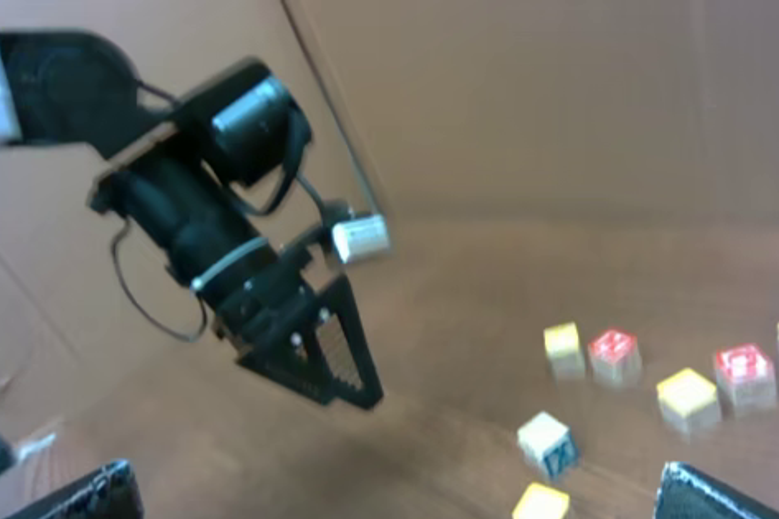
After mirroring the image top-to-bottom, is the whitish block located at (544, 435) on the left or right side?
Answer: Right
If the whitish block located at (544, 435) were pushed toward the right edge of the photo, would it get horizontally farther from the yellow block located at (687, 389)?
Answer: No
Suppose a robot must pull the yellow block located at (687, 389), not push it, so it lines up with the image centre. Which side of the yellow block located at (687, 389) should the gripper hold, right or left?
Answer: Left
